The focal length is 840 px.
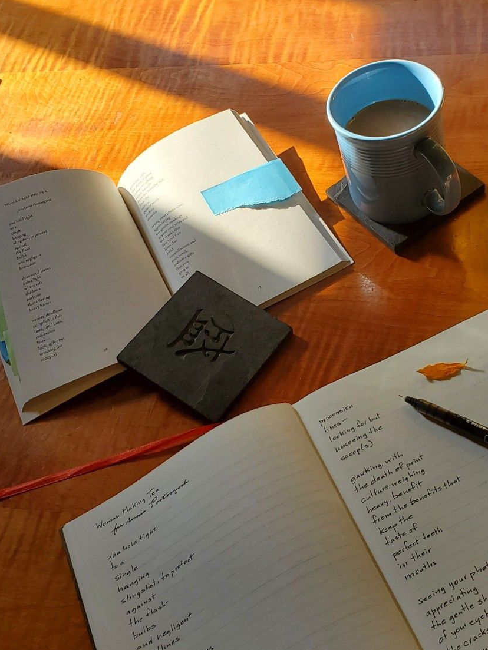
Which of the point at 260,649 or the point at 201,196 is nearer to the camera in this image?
the point at 260,649

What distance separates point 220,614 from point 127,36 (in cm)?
69

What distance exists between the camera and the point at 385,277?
706mm

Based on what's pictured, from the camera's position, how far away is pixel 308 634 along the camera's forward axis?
1.71 feet

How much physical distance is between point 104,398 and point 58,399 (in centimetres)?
4

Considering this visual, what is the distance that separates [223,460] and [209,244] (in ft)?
0.75

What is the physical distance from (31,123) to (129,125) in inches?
4.6

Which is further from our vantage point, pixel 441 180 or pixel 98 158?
pixel 98 158

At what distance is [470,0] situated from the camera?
2.91 feet

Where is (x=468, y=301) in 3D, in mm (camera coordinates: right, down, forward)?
(182, -19, 669)

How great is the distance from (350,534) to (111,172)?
0.46m

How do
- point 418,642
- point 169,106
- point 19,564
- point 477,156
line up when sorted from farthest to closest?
1. point 169,106
2. point 477,156
3. point 19,564
4. point 418,642

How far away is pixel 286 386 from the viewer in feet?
2.17

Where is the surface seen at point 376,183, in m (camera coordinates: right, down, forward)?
(0.11, -0.12, 0.69)

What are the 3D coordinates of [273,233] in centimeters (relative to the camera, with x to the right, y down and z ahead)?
(3, -8, 75)

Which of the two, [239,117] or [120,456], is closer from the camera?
[120,456]

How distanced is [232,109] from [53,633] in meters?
0.53

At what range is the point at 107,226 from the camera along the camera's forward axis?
0.79m

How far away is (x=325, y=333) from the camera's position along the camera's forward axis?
685 millimetres

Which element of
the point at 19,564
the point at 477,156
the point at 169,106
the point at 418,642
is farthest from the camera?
the point at 169,106

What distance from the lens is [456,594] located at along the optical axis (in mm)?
523

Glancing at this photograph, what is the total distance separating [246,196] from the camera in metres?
0.78

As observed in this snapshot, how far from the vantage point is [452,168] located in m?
0.66
